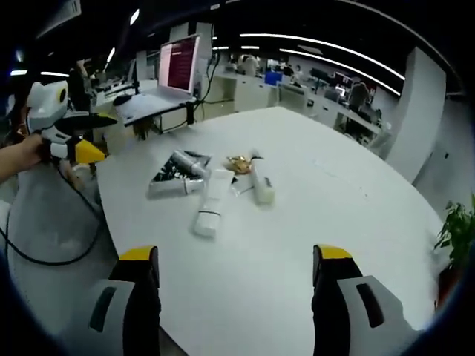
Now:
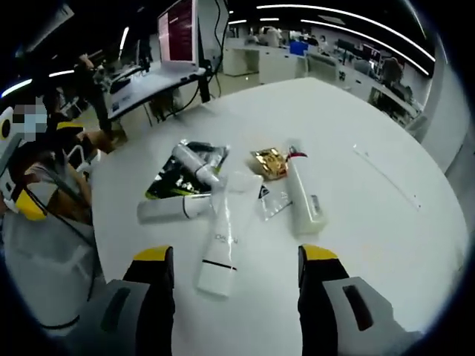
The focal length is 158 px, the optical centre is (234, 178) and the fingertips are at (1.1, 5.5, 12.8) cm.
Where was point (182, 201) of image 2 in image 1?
[183, 180]
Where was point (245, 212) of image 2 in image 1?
[223, 189]
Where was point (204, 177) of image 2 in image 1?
[196, 169]
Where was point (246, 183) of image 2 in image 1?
[224, 175]
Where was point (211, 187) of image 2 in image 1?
[201, 176]
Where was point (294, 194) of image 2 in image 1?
[254, 182]
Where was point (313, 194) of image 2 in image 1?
[266, 177]
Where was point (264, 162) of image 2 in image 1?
[235, 163]
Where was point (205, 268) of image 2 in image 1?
[200, 216]
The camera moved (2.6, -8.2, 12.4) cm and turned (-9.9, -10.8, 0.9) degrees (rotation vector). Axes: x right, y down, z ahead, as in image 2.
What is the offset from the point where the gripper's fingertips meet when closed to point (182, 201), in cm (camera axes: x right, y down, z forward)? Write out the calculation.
Same point in image 1: (183, 180)
Lens distortion: small
With the camera's turn undone = (183, 180) rotated by (9.9, 10.8, -0.9) degrees = (214, 153)
Disparity in y = 153 - 201 = -48 px
Pixels from centre = 153 - 178 = -25 px
Depth = (focal length × move down - pixels from centre × move ahead) / disparity = (158 × (-8.2) - (-25) × 12.4) / (-48) = (-1295.6 - (-310)) / (-48) = -985.6 / (-48) = 20.5 cm
Right of the camera ≈ -7.2 cm
Down from the camera ≈ 3.1 cm
From the fingertips = (right, down, depth) - fingertips = (-7.2, 3.1, 20.5) - (1.1, 5.5, 12.8) = (-8.3, -2.4, 7.7) cm
Would closing now pinch that exact spot? no
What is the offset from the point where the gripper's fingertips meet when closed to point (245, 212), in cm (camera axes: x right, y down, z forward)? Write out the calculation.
Same point in image 1: (223, 189)
Lens distortion: small
With the camera's turn undone = (223, 189) rotated by (9.9, 10.8, -0.9) degrees = (253, 161)
Disparity in y = 161 - 212 = -51 px
Pixels from centre = 161 - 178 = -17 px
Depth = (focal length × move down - pixels from centre × move ahead) / disparity = (158 × (-8.2) - (-17) × 12.4) / (-51) = (-1295.6 - (-210.8)) / (-51) = -1084.8 / (-51) = 21.3 cm
Right of the camera = (x - centre x) × depth / focal length = (245 - 234) × 21.3 / 158 = 1.5 cm
Down from the camera = (y - centre y) × depth / focal length = (212 - 178) × 21.3 / 158 = 4.6 cm
From the fingertips = (right, down, depth) - fingertips = (1.5, 4.6, 21.3) - (1.1, 5.5, 12.8) = (0.4, -0.9, 8.5) cm
Would closing now pinch that exact spot? no
